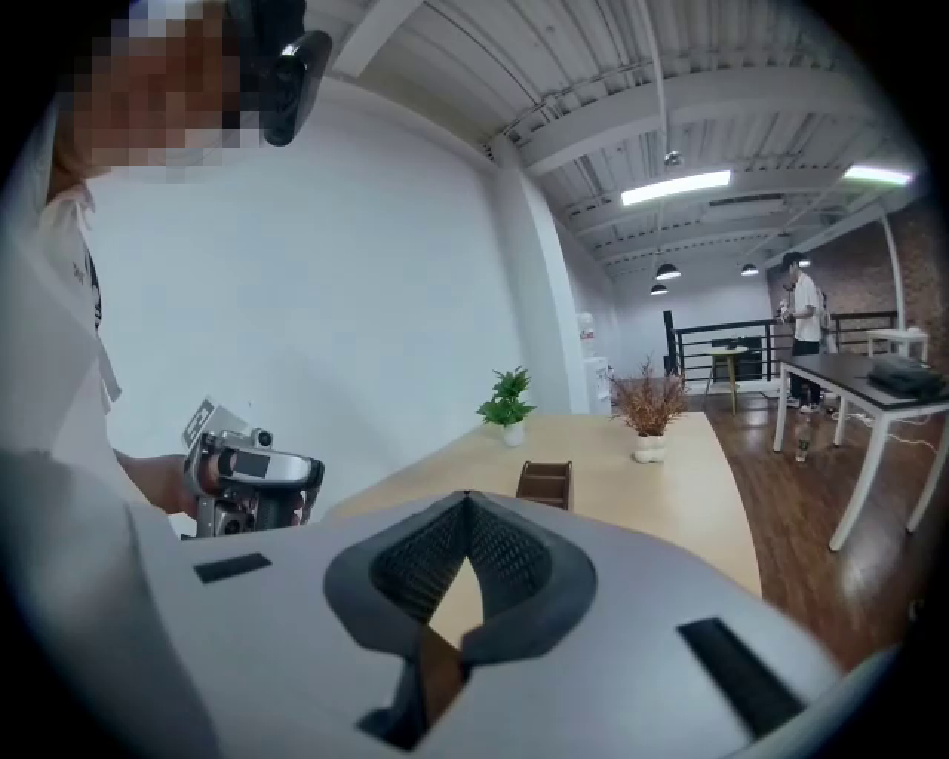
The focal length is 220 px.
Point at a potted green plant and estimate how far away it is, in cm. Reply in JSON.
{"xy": [506, 409], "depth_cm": 75.4}
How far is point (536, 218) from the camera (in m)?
1.32
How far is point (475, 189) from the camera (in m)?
1.22
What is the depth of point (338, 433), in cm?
64.1
